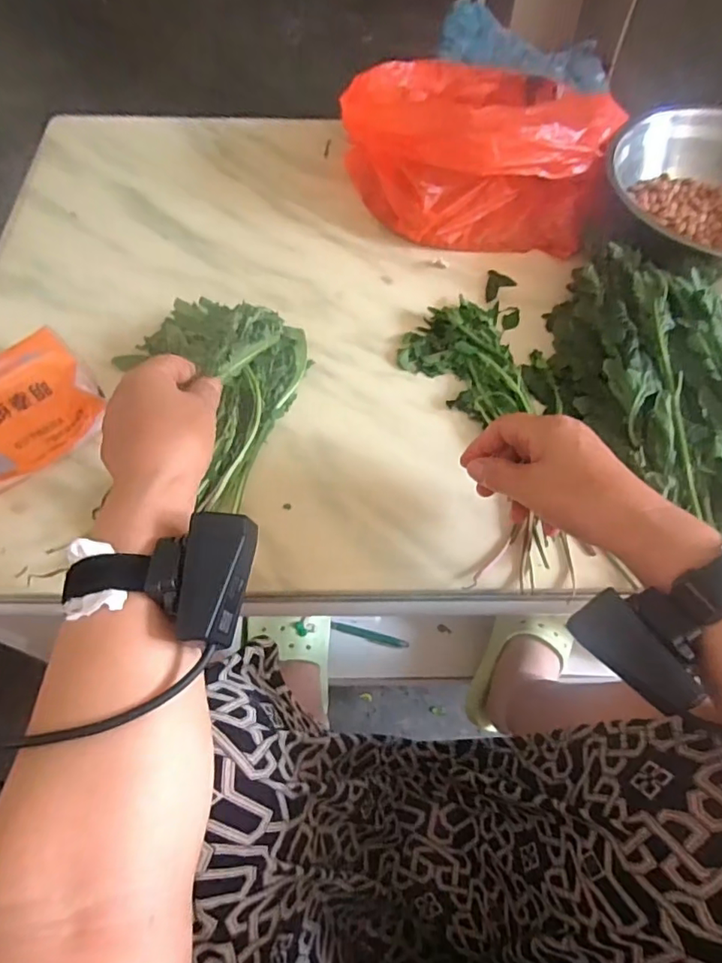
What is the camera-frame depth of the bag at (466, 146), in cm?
58.2
